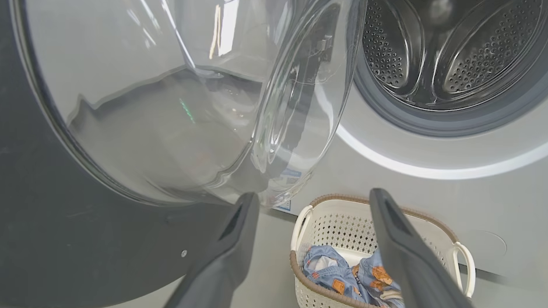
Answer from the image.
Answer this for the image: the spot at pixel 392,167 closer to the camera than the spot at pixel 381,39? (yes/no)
Yes
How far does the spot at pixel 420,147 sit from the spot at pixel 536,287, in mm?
427 mm
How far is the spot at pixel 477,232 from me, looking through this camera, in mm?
503 mm
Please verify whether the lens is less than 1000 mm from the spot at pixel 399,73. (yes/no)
Yes
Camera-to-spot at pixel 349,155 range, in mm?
527 mm
